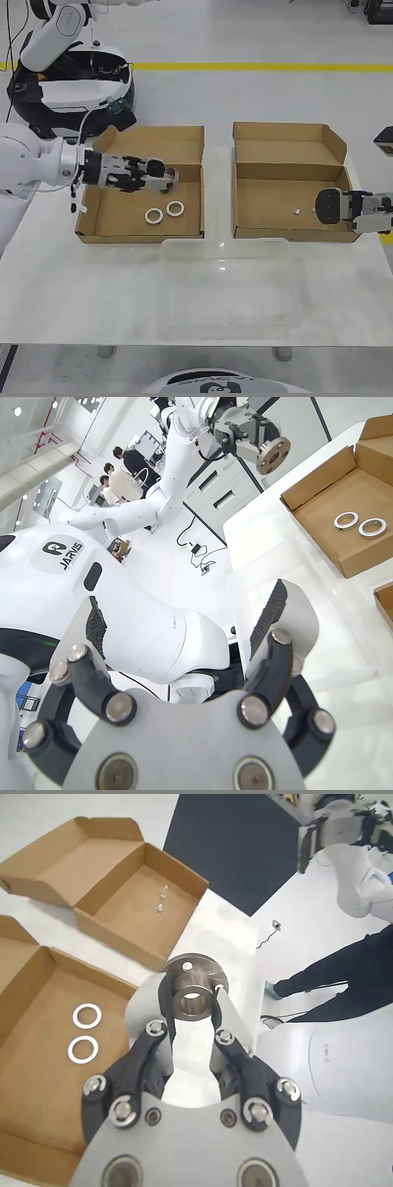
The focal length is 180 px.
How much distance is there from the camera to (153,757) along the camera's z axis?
0.049 m

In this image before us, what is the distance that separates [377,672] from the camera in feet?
0.917

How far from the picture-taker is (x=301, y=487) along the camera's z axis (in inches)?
19.75

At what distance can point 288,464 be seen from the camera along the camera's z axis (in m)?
0.827

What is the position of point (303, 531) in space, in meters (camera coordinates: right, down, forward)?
(0.302, -0.177, 0.504)

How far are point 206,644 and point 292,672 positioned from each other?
437 millimetres

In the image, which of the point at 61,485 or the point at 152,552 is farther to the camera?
the point at 61,485

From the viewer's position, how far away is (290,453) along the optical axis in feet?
2.594

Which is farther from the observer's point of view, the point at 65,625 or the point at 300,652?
the point at 65,625

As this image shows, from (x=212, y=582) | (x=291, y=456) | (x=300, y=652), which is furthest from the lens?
(x=212, y=582)

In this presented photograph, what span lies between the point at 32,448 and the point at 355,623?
7.378 metres

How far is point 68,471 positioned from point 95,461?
0.838 m

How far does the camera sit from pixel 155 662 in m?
0.428

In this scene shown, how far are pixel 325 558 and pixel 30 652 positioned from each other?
616 mm

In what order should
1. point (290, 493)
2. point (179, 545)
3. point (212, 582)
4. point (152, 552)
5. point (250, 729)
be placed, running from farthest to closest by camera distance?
1. point (152, 552)
2. point (179, 545)
3. point (212, 582)
4. point (290, 493)
5. point (250, 729)

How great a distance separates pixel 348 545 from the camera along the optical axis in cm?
40.0

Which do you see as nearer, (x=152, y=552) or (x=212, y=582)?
(x=212, y=582)

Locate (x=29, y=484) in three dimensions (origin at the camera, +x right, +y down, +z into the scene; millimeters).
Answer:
(-4130, -2670, 3932)

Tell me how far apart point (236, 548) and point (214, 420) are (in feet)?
1.393

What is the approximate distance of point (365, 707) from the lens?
0.271m

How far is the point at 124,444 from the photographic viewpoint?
4493 mm

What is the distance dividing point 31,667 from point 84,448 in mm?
6737

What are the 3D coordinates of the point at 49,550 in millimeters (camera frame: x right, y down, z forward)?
(-249, -72, 286)
